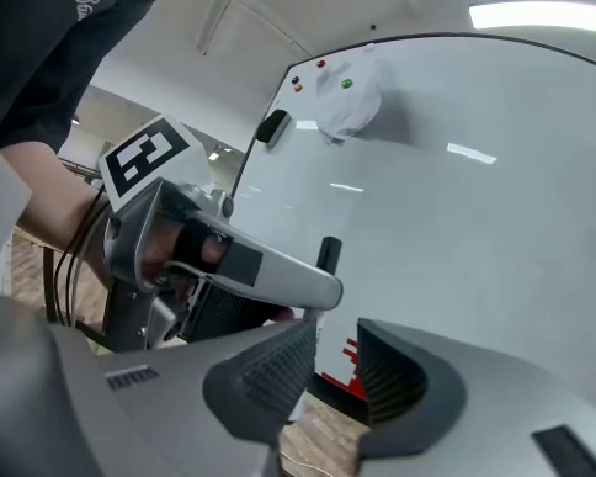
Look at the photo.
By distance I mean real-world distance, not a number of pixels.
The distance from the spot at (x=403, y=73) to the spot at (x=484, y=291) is 50 centimetres.
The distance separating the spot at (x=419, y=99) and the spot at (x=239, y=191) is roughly 57 centimetres.
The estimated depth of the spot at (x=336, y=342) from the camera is 33 centimetres.
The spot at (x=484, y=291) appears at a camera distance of 19 centimetres.
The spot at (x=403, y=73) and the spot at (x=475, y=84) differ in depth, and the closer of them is the spot at (x=475, y=84).
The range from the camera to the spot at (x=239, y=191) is 60 centimetres.
